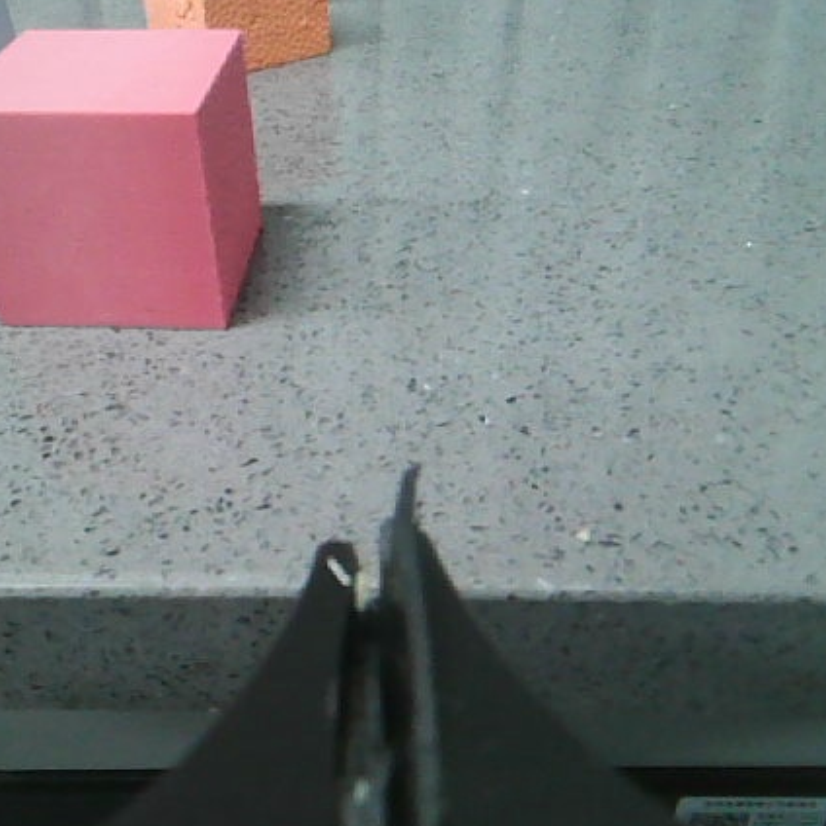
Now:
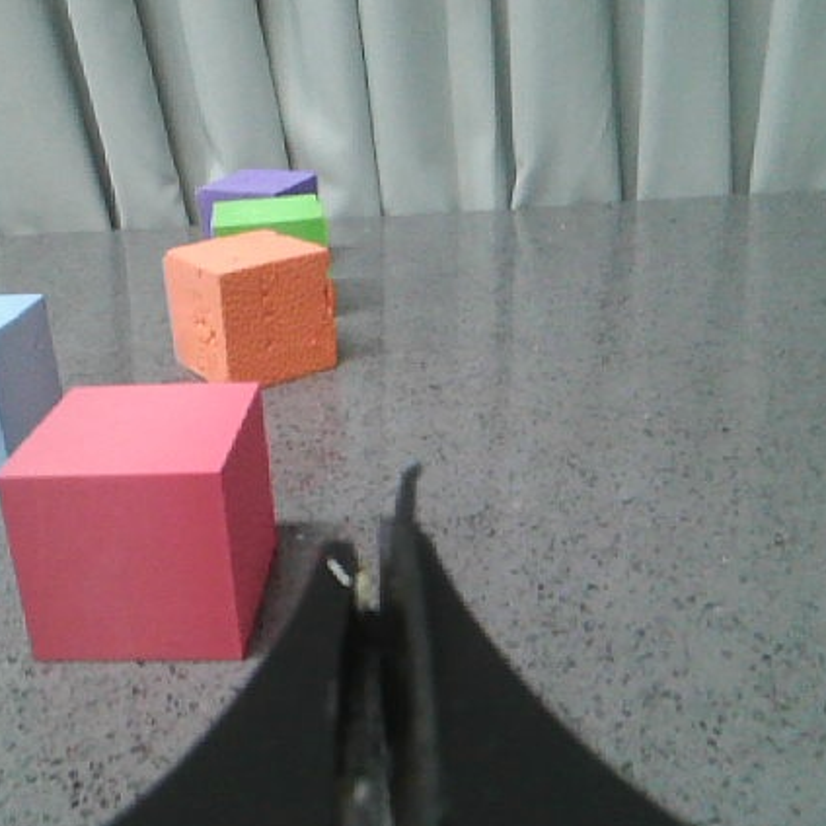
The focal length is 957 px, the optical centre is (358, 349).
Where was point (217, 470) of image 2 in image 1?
[192, 112]
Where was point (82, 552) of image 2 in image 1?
[44, 204]
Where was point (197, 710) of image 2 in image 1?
[178, 373]
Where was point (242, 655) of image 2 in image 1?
[226, 325]
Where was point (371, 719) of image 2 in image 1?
on the gripper
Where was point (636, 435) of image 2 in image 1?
[659, 125]
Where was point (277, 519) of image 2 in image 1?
[263, 199]
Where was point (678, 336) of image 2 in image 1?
[711, 29]
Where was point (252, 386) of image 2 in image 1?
[233, 33]
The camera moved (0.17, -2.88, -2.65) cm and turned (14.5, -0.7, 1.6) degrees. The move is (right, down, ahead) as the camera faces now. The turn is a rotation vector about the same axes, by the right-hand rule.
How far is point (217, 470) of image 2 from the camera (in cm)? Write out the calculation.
In image 1: (192, 112)
Lens distortion: small
Without the rotation = (192, 112) rotated by (-14.5, 0.7, -1.6) degrees = (206, 363)
Shift in y = 363 − 470 = -107 px
Pixels from centre = 363 − 349 = 14 px
Depth = (focal length × move down − pixels from centre × move ahead) ÷ shift = (957 × (-2.88) − 14 × (-2.65)) ÷ (-107) = (-2756.16 − (-37.1)) ÷ (-107) = -2719.06 ÷ (-107) = 25.4 cm
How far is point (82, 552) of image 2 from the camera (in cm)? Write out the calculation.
In image 1: (44, 204)
Lens distortion: small
Without the rotation = (44, 204) rotated by (-14.5, 0.7, -1.6) degrees = (58, 456)
Shift in y = 456 − 552 = -96 px
Pixels from centre = 456 − 349 = 107 px
Depth = (focal length × move down − pixels from centre × move ahead) ÷ shift = (957 × (-2.88) − 107 × (-2.65)) ÷ (-96) = (-2756.16 − (-283.55)) ÷ (-96) = -2472.61 ÷ (-96) = 25.8 cm
